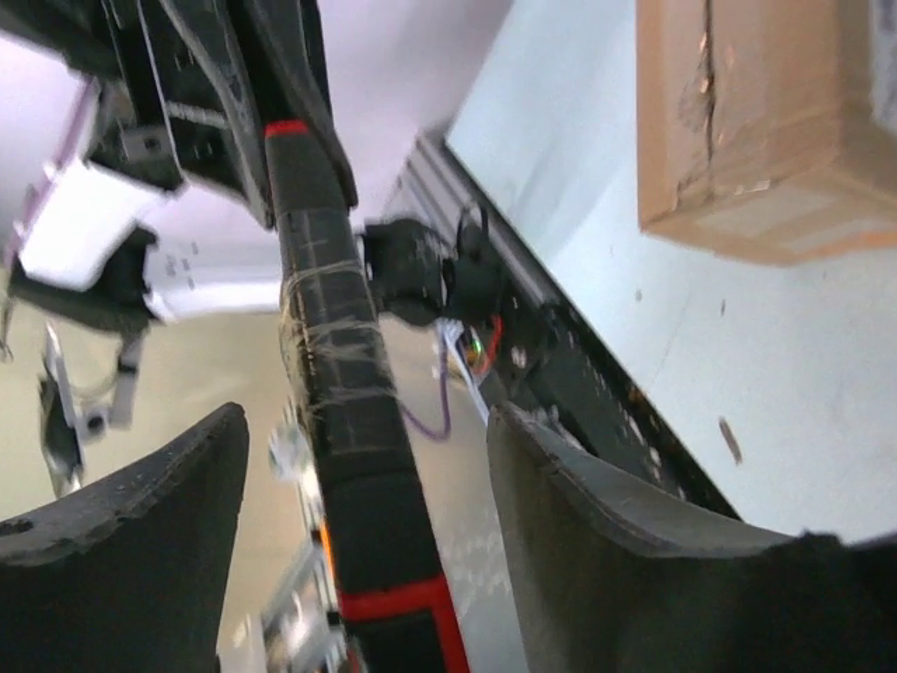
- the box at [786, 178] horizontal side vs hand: right
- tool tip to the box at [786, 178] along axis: 12.2 cm
